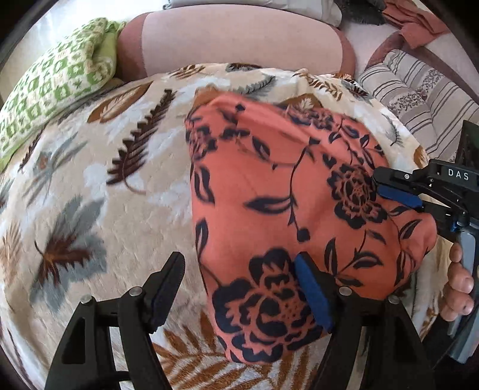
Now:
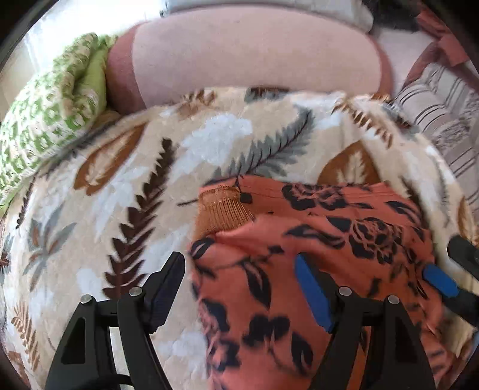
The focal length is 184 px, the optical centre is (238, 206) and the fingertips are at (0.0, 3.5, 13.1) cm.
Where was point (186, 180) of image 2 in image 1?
[181, 106]
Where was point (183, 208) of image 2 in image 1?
[179, 118]
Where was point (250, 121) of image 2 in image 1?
[229, 80]
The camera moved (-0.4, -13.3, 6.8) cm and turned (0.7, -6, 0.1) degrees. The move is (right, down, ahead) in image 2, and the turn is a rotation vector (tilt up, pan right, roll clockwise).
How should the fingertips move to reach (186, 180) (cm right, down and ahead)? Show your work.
In image 1: (181, 106)
Lens distortion: too large to triangulate
Estimated depth ~ 20.7 cm
Right of the camera ~ -6.1 cm
Down from the camera ~ -3.1 cm
From the fingertips = (right, down, depth) - fingertips = (-6.1, -3.1, 20.7) - (0.0, 3.5, 13.1) = (-6.1, -6.6, 7.6) cm
Is that point where the fingertips would close? no
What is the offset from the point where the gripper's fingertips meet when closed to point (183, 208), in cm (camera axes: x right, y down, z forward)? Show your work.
In image 1: (179, 118)
Lens distortion: too large to triangulate
Estimated depth ~ 18.9 cm
Right of the camera ~ -5.9 cm
Down from the camera ~ 0.2 cm
From the fingertips = (right, down, depth) - fingertips = (-5.9, 0.2, 18.9) - (0.0, 3.5, 13.1) = (-5.9, -3.3, 5.8) cm
Is that point where the fingertips would close? no
